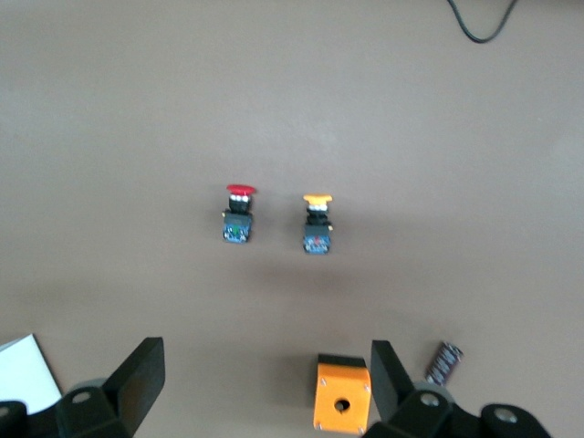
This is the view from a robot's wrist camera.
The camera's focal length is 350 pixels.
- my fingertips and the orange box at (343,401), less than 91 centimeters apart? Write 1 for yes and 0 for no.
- 1
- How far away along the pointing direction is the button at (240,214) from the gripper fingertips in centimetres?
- 32.7 centimeters.
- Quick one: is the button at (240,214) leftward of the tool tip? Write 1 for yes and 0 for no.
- 1
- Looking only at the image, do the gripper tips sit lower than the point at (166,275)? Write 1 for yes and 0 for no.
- 1.
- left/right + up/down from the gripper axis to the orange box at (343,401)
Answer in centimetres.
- 8.1 centimeters right, then 22.6 centimeters down.
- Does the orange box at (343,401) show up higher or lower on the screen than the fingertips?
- Lower.
